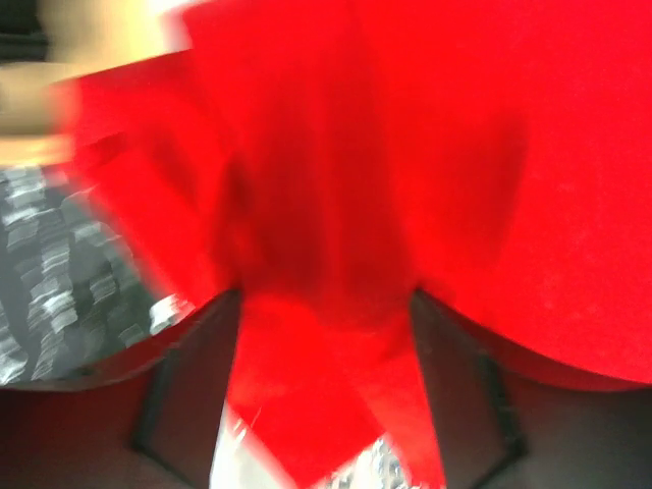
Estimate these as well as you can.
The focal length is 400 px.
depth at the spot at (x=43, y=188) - 28.7 cm
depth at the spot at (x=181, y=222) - 14.0 cm
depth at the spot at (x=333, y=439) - 18.1 cm
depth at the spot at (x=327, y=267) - 15.1 cm
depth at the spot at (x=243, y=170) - 13.5 cm
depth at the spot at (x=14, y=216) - 29.5 cm
